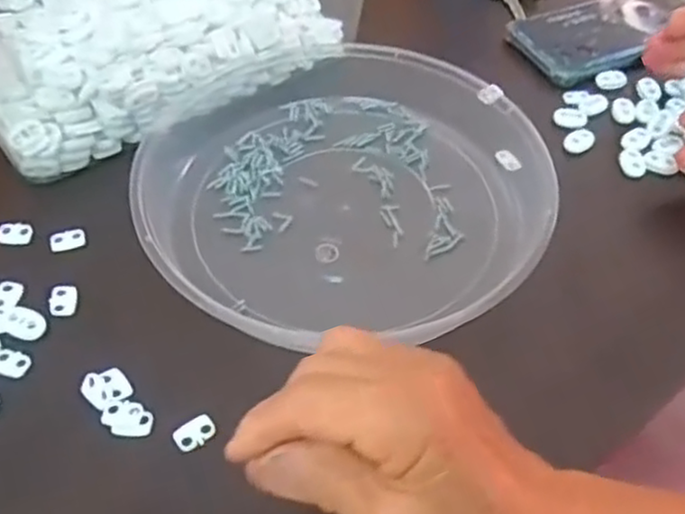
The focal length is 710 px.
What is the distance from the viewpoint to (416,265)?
407mm

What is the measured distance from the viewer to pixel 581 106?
496 millimetres

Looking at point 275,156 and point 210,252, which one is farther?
point 275,156

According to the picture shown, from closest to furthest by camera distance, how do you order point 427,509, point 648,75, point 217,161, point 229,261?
point 427,509, point 229,261, point 217,161, point 648,75

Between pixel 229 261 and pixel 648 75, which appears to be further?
pixel 648 75

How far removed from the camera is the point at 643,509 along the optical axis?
9.38 inches

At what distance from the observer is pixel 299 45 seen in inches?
20.06

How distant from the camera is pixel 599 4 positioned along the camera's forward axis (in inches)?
22.55

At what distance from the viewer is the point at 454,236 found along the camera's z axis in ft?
1.38

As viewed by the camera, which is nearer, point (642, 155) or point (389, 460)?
point (389, 460)

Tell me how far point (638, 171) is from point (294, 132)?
0.746ft

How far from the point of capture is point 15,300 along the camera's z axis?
0.39m

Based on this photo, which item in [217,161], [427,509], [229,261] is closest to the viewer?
[427,509]

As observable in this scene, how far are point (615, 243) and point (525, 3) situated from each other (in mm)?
261

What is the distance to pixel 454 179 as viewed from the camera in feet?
1.48

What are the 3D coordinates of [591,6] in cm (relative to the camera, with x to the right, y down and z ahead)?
(20.3, -20.4, 57.1)

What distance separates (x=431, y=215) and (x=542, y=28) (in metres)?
0.22

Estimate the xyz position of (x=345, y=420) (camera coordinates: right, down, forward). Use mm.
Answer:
(1, 51, 221)

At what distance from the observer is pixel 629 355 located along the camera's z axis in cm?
38.6

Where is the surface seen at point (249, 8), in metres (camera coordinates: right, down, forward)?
(-0.066, -0.176, 0.505)

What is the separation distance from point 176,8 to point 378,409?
0.37 meters

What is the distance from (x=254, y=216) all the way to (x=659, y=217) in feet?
0.88

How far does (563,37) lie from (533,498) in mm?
413
